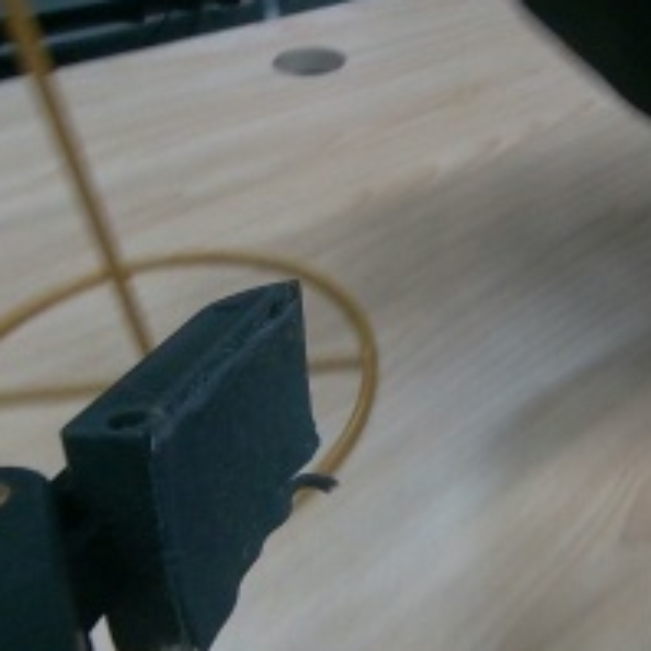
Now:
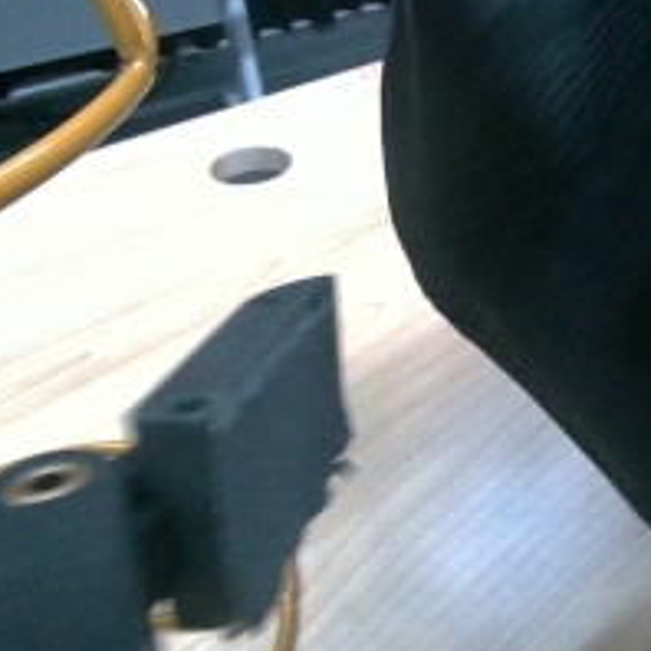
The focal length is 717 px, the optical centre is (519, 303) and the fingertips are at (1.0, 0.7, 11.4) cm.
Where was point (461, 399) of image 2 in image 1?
[503, 238]
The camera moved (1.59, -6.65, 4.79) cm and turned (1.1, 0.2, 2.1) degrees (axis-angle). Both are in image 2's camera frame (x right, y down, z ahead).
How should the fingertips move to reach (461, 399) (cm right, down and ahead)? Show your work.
In image 1: (503, 238)
Lens distortion: small
With the camera's turn undone = (503, 238) rotated by (-1.1, -0.2, -2.1) degrees = (498, 253)
Parallax in y = 253 - 399 = -146 px
Pixels from centre = 253 - 303 = -50 px
Depth = (focal length × move down - pixels from centre × move ahead) / parallax = (717 × (-6.65) - (-50) × 4.79) / (-146) = (-4768.05 - (-239.5)) / (-146) = -4528.55 / (-146) = 31.0 cm
Right of the camera = (x - centre x) × depth / focal length = (461 - 519) × 31.0 / 717 = -2.5 cm
Down from the camera = (y - centre y) × depth / focal length = (399 - 303) × 31.0 / 717 = 4.2 cm
Offset = (right, down, depth) - fingertips = (-2.5, 4.2, 31.0) - (1.0, 0.7, 11.4) = (-3.5, 3.5, 19.6) cm
Is that point where the fingertips would close? no
